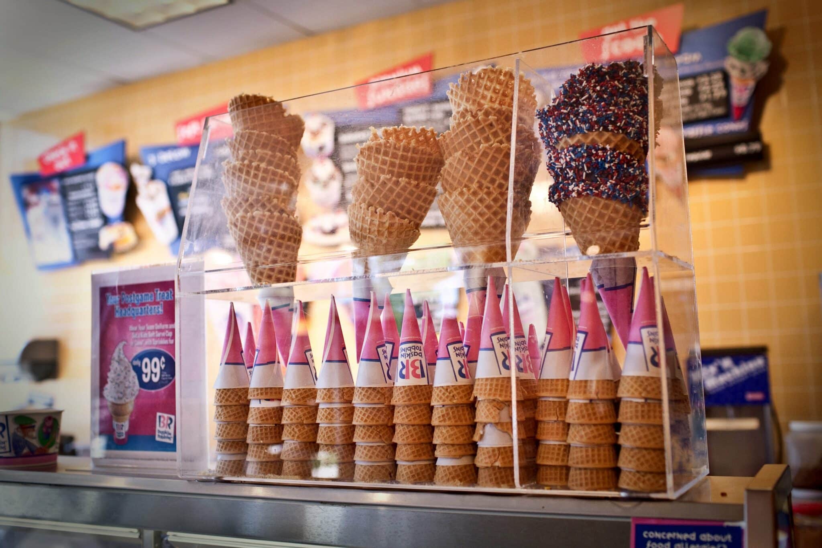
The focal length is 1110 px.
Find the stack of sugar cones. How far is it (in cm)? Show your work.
Location: (592, 402)
Edge pixels: (589, 274), (592, 489)
Apparent size = sqrt((592 - 589)^2 + (489 - 274)^2) = 215 px
Real size ≈ 22.3 cm
Depth = focal length * real size / apparent size = 1110 * 22.3 / 215 = 115.1 cm
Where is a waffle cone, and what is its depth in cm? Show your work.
Location: (399, 162)
Edge pixels: (355, 157), (441, 167)
Apparent size = sqrt((441 - 355)^2 + (167 - 157)^2) = 87 px
Real size ≈ 10.1 cm
Depth = focal length * real size / apparent size = 1110 * 10.1 / 87 = 128.9 cm
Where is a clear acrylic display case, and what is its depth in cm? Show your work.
Location: (444, 256)
Edge pixels: (181, 285), (686, 227)
Apparent size = sqrt((686 - 181)^2 + (285 - 227)^2) = 508 px
Real size ≈ 59.0 cm
Depth = focal length * real size / apparent size = 1110 * 59.0 / 508 = 128.9 cm
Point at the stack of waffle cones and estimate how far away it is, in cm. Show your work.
Location: (488, 163)
Edge pixels: (480, 261), (495, 67)
Apparent size = sqrt((495 - 480)^2 + (261 - 67)^2) = 195 px
Real size ≈ 22.0 cm
Depth = focal length * real size / apparent size = 1110 * 22.0 / 195 = 125.2 cm
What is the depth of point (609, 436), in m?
1.15
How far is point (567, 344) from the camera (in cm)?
119.9
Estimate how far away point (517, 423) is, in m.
1.17
